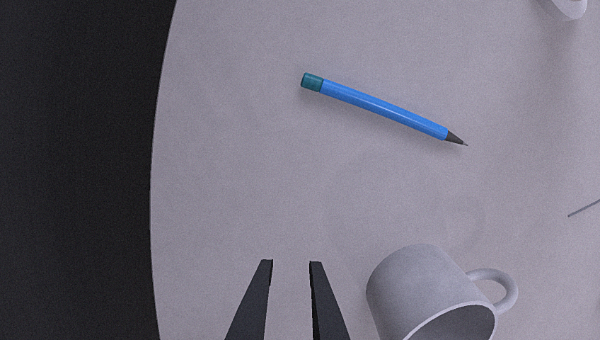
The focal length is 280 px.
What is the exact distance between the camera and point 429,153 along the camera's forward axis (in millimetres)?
187

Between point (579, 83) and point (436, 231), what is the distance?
0.718 feet

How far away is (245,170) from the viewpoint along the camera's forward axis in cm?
18.9

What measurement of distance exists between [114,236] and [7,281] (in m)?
0.15

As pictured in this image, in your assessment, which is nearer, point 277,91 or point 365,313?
point 277,91

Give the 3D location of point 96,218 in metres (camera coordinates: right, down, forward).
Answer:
(-0.192, 0.046, 0.216)

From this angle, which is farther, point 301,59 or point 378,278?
point 378,278

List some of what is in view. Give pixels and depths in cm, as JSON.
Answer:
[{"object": "pen", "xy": [378, 107], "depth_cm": 17.0}, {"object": "mug", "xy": [431, 293], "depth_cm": 14.7}]

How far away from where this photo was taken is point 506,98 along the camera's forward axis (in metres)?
0.18

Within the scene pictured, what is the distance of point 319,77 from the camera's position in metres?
0.17

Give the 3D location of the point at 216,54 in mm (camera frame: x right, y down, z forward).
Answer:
(-55, -76, 170)

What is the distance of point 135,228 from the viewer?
0.986 feet

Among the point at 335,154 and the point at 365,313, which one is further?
the point at 365,313

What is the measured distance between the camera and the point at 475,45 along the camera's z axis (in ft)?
0.55

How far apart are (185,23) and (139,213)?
243 mm

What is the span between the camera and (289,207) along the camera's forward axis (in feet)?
0.64

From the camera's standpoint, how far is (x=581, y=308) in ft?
0.81

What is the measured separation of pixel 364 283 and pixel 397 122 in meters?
0.13
